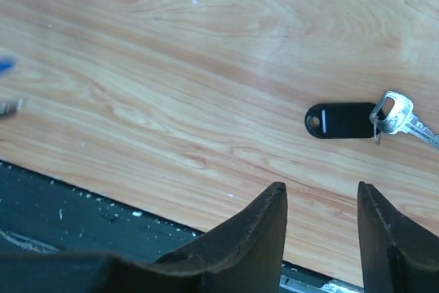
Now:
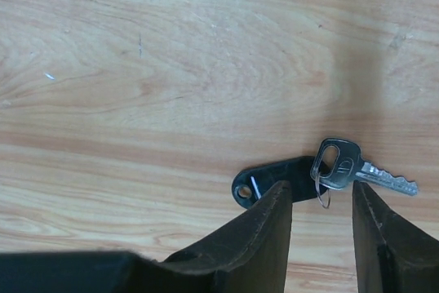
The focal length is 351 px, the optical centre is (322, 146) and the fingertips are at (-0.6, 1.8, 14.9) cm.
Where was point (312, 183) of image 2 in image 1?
[370, 124]
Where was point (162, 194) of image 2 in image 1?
[248, 112]
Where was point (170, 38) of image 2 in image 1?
out of view
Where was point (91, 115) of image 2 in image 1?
[215, 37]
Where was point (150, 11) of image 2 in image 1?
out of view
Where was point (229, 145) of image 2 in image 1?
[312, 82]
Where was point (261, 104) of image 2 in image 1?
[345, 54]
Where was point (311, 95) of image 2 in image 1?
[385, 54]
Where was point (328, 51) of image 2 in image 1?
[407, 23]
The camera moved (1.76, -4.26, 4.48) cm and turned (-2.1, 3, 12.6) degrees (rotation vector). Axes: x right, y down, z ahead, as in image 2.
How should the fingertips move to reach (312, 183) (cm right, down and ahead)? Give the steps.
Match in image 1: (370, 124)
Lens distortion: small
With the camera's turn undone = (370, 124) rotated by (2.1, -3, -12.6) degrees = (344, 103)
Parallax in y = 103 - 183 = -80 px
Pixels from centre = 103 - 146 = -43 px
Depth = (focal length × move down - pixels from centre × move ahead) / parallax = (351 × (-4.26) - (-43) × 4.48) / (-80) = (-1495.26 - (-192.64)) / (-80) = -1302.62 / (-80) = 16.3 cm
Right of the camera = (x - centre x) × depth / focal length = (312 - 322) × 16.3 / 351 = -0.5 cm
Down from the camera = (y - centre y) × depth / focal length = (183 - 146) × 16.3 / 351 = 1.7 cm
From the fingertips = (right, down, depth) - fingertips = (-0.5, 1.7, 16.3) - (-0.6, 1.8, 14.9) = (0.1, -0.1, 1.4) cm
Between the fingers? maybe
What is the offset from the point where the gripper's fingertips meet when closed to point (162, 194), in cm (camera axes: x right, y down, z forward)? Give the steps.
Match in image 1: (248, 112)
Lens distortion: small
With the camera's turn undone = (248, 112) rotated by (2.1, -3, -12.6) degrees = (221, 118)
Parallax in y = 118 - 194 = -76 px
Pixels from centre = 118 - 146 = -28 px
Depth = (focal length × move down - pixels from centre × move ahead) / parallax = (351 × (-4.26) - (-28) × 4.48) / (-76) = (-1495.26 - (-125.44)) / (-76) = -1369.82 / (-76) = 18.0 cm
Right of the camera = (x - centre x) × depth / focal length = (162 - 322) × 18.0 / 351 = -8.2 cm
Down from the camera = (y - centre y) × depth / focal length = (194 - 146) × 18.0 / 351 = 2.5 cm
From the fingertips = (right, down, depth) - fingertips = (-8.2, 2.5, 18.0) - (-0.6, 1.8, 14.9) = (-7.6, 0.7, 3.1) cm
Between the fingers? no
